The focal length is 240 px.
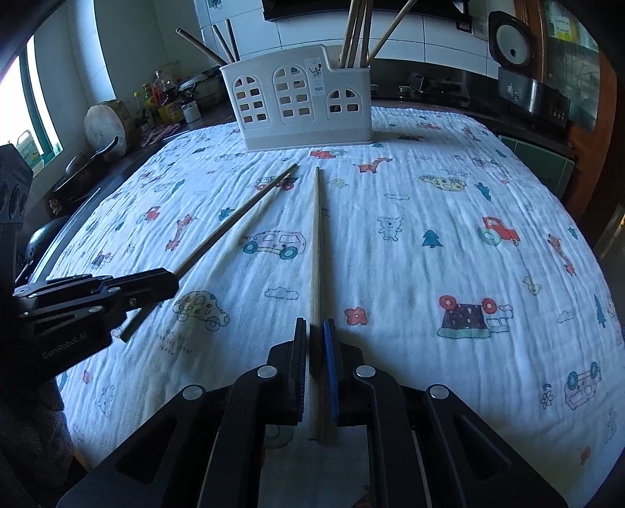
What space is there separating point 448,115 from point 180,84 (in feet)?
3.731

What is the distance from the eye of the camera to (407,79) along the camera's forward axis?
2.550ft

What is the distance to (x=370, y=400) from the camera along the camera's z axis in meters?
0.070

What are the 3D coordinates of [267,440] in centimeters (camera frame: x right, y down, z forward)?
(-2.2, 8.6, 9.4)

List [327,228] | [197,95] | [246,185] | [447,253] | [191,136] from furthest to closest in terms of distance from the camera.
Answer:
1. [197,95]
2. [191,136]
3. [246,185]
4. [327,228]
5. [447,253]

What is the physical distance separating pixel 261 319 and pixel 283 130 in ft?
0.869

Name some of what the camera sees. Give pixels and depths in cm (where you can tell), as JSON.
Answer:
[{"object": "pale chopstick", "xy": [315, 242], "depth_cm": 17.0}, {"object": "window", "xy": [35, 117]}]

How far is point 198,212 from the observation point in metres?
0.234

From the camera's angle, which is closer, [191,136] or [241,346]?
[241,346]

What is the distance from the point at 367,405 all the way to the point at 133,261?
0.249 metres

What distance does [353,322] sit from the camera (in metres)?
0.131

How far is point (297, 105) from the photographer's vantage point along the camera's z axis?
0.850 ft

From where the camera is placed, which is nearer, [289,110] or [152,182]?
[289,110]

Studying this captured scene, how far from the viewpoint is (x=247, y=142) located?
31.8 cm

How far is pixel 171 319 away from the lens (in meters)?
0.149

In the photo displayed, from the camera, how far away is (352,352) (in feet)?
0.322

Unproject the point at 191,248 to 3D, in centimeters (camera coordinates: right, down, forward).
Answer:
(-10.7, -1.6, 19.6)

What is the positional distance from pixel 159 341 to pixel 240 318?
6.6 cm
